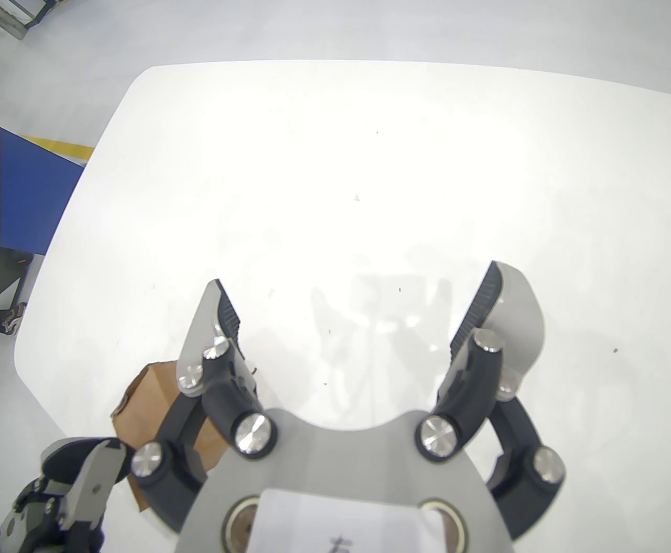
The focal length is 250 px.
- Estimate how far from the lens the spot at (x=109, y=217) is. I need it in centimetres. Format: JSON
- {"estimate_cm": 37.2}
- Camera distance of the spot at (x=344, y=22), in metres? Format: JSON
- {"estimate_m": 1.275}
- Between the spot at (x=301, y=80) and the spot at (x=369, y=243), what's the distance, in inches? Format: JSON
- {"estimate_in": 9.4}
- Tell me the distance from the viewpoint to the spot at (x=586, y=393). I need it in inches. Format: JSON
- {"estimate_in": 7.0}
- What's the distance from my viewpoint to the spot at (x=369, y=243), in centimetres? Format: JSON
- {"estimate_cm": 25.0}
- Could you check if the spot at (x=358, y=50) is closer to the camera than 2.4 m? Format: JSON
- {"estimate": true}
